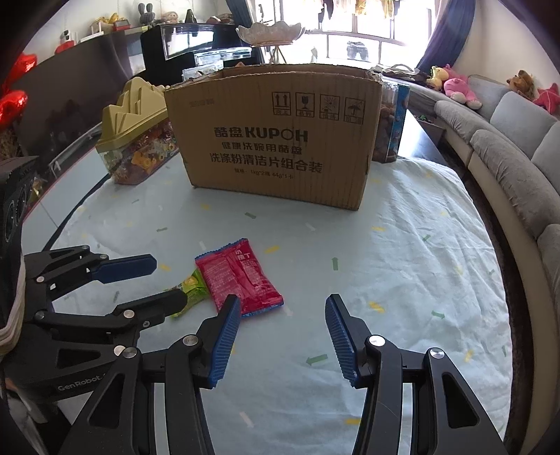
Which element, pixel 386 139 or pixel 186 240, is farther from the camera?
pixel 386 139

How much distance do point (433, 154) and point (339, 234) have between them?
36.3 centimetres

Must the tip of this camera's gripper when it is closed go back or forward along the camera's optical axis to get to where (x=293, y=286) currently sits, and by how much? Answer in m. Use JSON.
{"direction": "forward", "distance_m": 0.055}

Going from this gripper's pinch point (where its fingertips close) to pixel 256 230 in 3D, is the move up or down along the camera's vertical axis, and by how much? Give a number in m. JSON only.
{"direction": "up", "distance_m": 0.048}

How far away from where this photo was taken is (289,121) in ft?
0.581

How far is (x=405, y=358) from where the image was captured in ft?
0.222

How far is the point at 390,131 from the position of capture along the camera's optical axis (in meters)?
0.274

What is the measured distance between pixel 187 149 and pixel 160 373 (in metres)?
0.252

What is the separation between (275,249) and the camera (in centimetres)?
21.2

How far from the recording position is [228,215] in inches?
9.75

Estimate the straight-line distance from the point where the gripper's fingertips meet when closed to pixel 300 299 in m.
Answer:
0.050

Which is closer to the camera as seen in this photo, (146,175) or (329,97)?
(329,97)

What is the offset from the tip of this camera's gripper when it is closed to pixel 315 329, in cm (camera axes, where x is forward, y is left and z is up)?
(2.8, -2.4, -3.2)

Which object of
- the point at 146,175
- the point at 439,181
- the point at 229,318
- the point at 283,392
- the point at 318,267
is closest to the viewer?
the point at 229,318

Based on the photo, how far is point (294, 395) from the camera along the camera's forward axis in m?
0.124

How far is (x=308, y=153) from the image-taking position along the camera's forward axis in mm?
200

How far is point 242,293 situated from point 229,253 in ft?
0.145

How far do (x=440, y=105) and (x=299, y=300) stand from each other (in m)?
1.798

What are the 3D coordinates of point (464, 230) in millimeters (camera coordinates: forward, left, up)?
(215, -246, 15)

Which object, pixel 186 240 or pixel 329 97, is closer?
pixel 329 97

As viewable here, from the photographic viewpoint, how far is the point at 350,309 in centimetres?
16.5

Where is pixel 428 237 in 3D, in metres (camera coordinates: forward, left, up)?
(0.211, -0.169, 0.004)

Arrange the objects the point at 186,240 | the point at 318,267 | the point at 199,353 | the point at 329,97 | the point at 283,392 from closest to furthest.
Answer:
the point at 199,353
the point at 283,392
the point at 329,97
the point at 318,267
the point at 186,240

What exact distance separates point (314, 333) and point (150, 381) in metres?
0.123

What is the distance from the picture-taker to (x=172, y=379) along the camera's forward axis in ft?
0.176

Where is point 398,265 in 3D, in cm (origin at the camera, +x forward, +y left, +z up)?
(19.0, -11.4, -2.3)

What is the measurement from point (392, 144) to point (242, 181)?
0.245 meters
